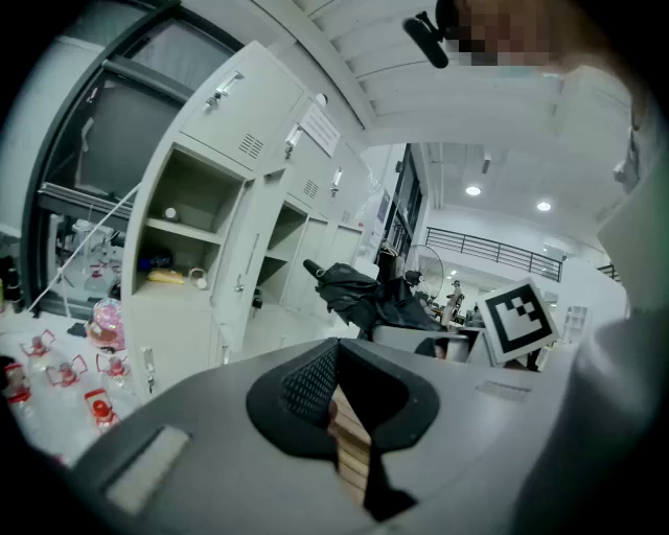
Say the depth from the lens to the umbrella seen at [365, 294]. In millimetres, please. About 229 mm.
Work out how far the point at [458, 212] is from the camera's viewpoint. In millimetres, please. Close to 5046 mm.
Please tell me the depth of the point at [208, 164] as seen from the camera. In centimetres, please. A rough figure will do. The camera is 32 cm from the point at [208, 164].
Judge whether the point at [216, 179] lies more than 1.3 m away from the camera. nope
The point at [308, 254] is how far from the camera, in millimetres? 633 mm or so.
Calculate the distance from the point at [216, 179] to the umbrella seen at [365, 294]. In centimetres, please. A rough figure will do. Just about 85 cm.
